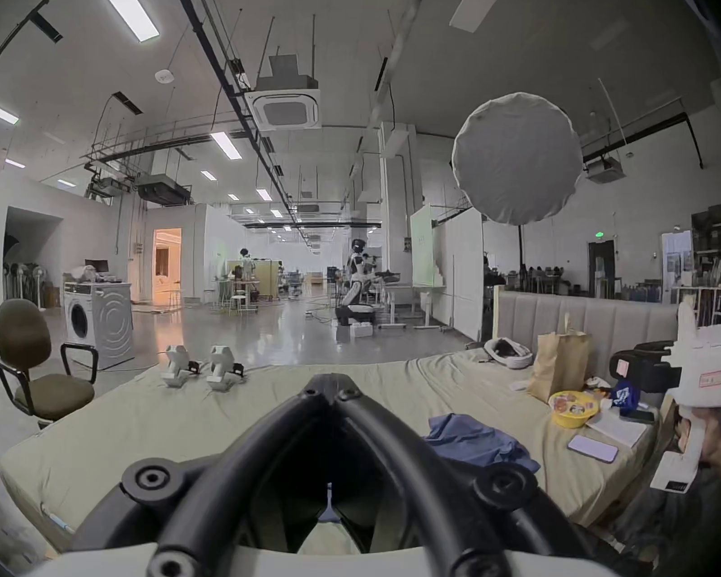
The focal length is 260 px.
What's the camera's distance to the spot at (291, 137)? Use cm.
~651 cm

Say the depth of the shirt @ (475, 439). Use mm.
~630 mm

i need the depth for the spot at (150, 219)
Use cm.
~581 cm

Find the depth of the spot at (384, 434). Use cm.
~7 cm

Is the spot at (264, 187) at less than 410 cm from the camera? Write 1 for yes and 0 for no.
0

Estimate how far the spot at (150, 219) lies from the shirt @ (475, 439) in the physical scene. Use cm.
~882 cm

